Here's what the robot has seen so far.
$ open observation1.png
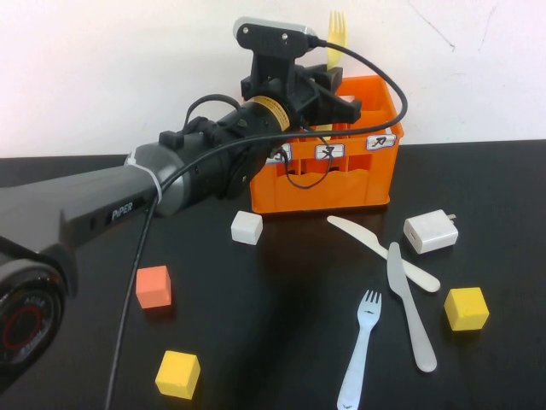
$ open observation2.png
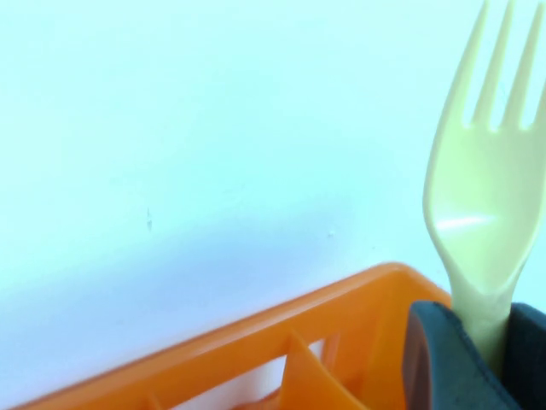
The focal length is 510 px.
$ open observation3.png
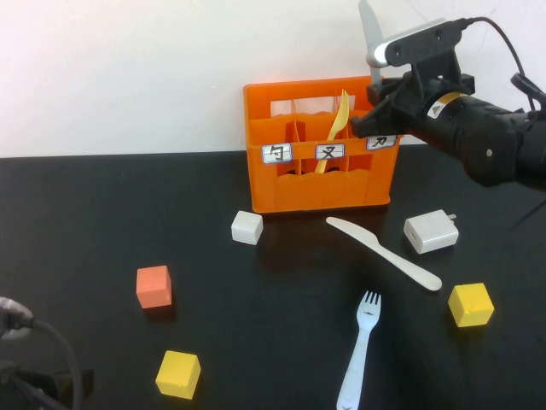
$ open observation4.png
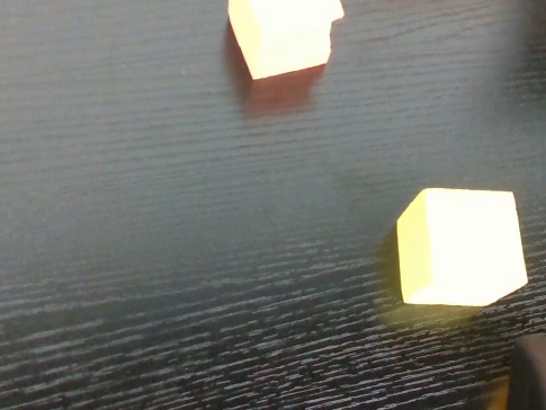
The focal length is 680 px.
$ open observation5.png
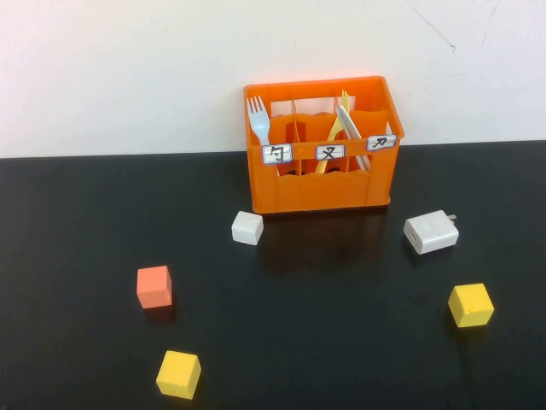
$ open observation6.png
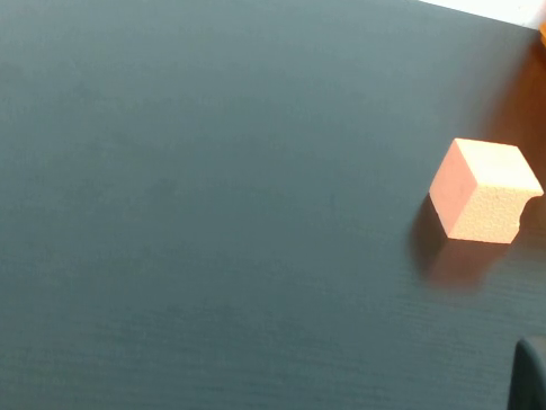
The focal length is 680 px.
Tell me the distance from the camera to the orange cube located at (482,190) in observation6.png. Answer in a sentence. The depth is 0.330 m.
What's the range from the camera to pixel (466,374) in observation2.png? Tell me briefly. 0.082 m or so.
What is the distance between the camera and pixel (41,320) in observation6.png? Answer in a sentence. I'd estimate 0.256 m.
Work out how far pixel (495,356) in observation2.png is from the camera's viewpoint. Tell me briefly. 0.109 m from the camera.
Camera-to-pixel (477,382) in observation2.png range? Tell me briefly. Looks like 0.079 m.
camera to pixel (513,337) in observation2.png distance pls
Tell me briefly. 0.104 m.
